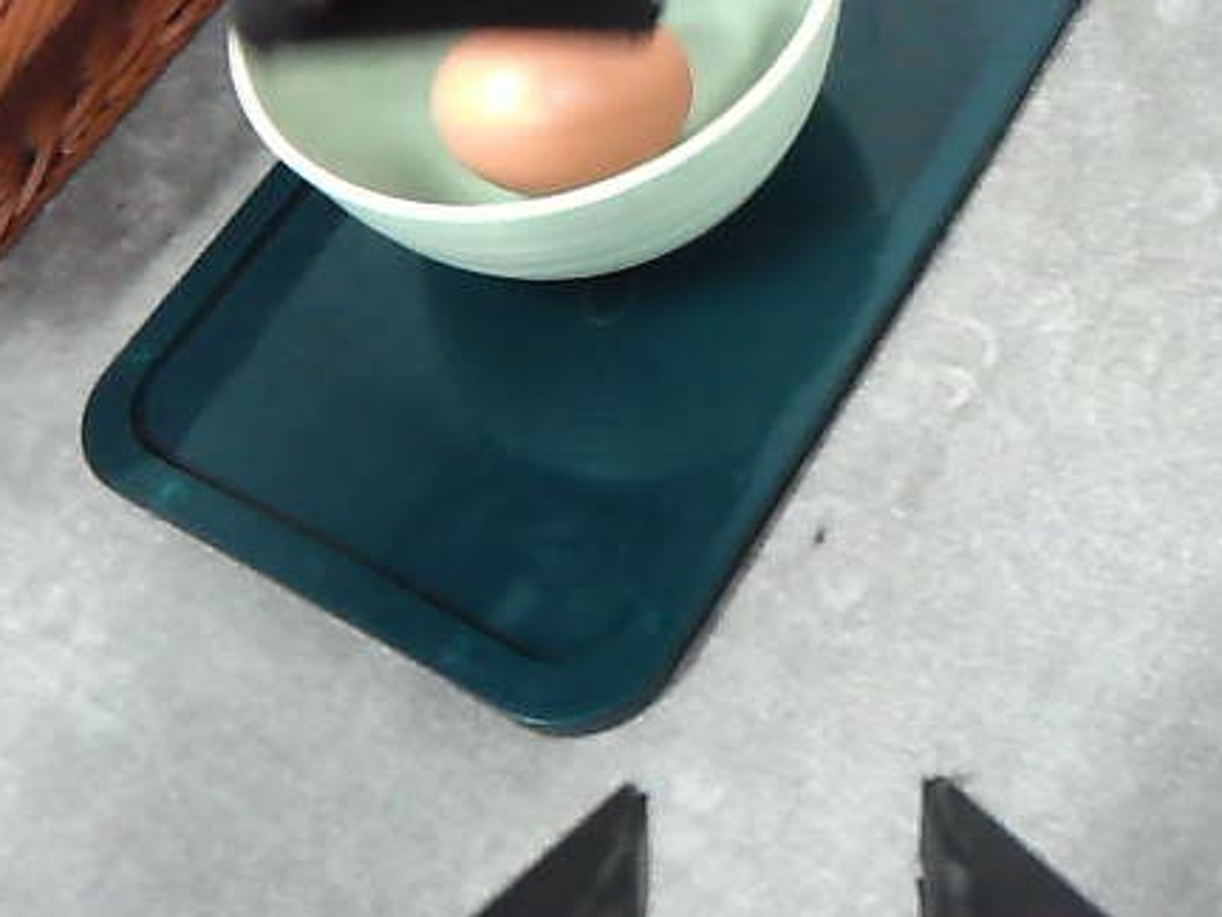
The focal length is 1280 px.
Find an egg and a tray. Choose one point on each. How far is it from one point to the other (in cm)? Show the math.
Egg: pixel (550, 111), depth ≈ 26.9 cm
Tray: pixel (519, 479), depth ≈ 28.7 cm
Difference in the image plane ≈ 7.7 cm
Depth difference = 28.7 - 26.9 = 1.8 cm
Distance = √(difference in the image plane² + depth difference²) = √(7.7² + 1.8²) = 7.9 cm
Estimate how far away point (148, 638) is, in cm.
28.8
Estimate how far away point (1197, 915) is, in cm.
23.5
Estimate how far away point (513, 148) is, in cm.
27.1
